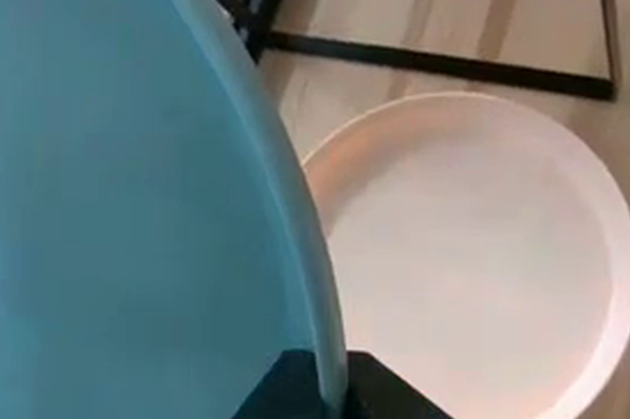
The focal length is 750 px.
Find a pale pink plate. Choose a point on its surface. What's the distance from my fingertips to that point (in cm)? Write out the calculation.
Where the fingertips would meet: pixel (337, 387), depth ~ 11.0 cm
Pale pink plate: pixel (475, 214), depth ~ 37.7 cm
Ahead = object depth - fingertip depth = 37.7 - 11.0 = 26.7 cm
Right of the fingertips ~ 9.5 cm
Down from the fingertips ~ -4.1 cm
Distance = sqrt(ahead**2 + right**2 + down**2) = sqrt(26.7**2 + 9.5**2 + (-4.1)**2) = 28.6 cm
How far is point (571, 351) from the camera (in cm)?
34.2
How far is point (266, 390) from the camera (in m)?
0.090
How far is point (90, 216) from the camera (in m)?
0.116
